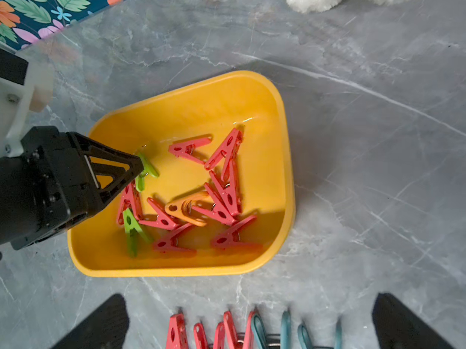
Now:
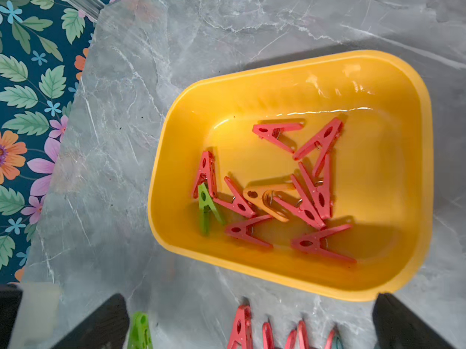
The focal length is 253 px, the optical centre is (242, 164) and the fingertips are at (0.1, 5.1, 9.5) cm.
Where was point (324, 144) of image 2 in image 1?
[228, 152]
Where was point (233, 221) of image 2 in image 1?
[159, 237]
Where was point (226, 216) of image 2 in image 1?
[152, 234]
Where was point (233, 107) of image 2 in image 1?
[148, 133]
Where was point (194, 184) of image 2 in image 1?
[119, 211]
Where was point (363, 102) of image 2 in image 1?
[252, 113]
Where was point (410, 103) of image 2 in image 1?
[274, 108]
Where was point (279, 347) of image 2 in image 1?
[211, 343]
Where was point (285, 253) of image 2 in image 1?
[207, 254]
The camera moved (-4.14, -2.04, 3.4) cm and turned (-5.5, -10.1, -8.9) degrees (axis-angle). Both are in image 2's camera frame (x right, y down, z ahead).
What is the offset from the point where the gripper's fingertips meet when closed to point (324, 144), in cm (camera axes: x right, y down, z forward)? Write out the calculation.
In image 1: (228, 152)
Lens distortion: small
Without the rotation = (228, 152) rotated by (5.5, 10.1, 8.9) degrees = (277, 129)
Shift in x = 277 - 324 = -47 px
Pixels from centre = 277 - 242 = 35 px
Depth = (focal length * move right - pixels from centre * move ahead) / shift = (253 * (-4.14) - 35 * 3.4) / (-47) = (-1047.42 - 119) / (-47) = -1166.42 / (-47) = 24.8 cm
Right of the camera ≈ 8.0 cm
Down from the camera ≈ -1.8 cm
From the fingertips = (right, down, depth) - fingertips = (8.0, -1.8, 24.8) - (0.1, 5.1, 9.5) = (7.9, -6.9, 15.3) cm
Is that point where the fingertips would close? no
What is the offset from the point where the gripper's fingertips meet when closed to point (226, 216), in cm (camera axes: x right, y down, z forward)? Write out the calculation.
In image 1: (152, 234)
Lens distortion: small
Without the rotation = (152, 234) rotated by (5.5, 10.1, 8.9) degrees = (194, 195)
Shift in x = 194 - 226 = -32 px
Pixels from centre = 194 - 242 = -48 px
Depth = (focal length * move right - pixels from centre * move ahead) / shift = (253 * (-4.14) - (-48) * 3.4) / (-32) = (-1047.42 - (-163.2)) / (-32) = -884.22 / (-32) = 27.6 cm
Right of the camera ≈ -1.8 cm
Down from the camera ≈ 5.3 cm
From the fingertips = (right, down, depth) - fingertips = (-1.8, 5.3, 27.6) - (0.1, 5.1, 9.5) = (-1.9, 0.2, 18.1) cm
Is that point where the fingertips would close? no
